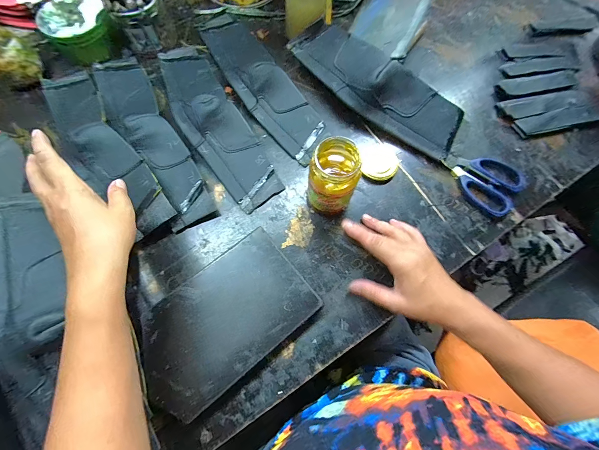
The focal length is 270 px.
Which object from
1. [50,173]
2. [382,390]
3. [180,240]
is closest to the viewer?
[50,173]

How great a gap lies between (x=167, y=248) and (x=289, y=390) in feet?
0.796

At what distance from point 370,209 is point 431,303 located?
0.147 metres

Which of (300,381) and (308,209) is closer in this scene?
(300,381)

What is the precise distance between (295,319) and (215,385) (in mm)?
113

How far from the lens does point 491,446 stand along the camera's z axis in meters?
0.189

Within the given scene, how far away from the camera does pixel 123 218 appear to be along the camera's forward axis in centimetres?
28.0

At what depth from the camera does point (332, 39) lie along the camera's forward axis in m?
0.438

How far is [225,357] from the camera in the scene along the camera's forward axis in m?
0.315

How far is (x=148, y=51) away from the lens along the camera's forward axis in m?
0.467

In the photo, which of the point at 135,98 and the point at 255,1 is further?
the point at 255,1

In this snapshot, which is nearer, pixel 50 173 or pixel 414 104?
pixel 50 173

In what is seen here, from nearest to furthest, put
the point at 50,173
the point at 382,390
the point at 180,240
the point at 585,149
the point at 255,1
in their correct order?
1. the point at 50,173
2. the point at 382,390
3. the point at 180,240
4. the point at 585,149
5. the point at 255,1

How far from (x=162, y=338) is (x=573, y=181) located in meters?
0.614

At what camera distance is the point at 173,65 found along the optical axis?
465 millimetres

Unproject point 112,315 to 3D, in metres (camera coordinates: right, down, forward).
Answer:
(-0.167, 0.081, 0.244)

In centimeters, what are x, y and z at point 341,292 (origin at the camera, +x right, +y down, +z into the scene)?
(5.6, 8.9, 36.0)

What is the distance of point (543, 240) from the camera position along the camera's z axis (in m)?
1.134

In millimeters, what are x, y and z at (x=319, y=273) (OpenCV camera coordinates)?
(27, 65, 369)

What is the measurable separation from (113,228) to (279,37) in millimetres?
431

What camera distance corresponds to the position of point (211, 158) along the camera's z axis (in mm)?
405

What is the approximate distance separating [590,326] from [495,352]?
39.1 cm

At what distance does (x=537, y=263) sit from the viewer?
112.2cm
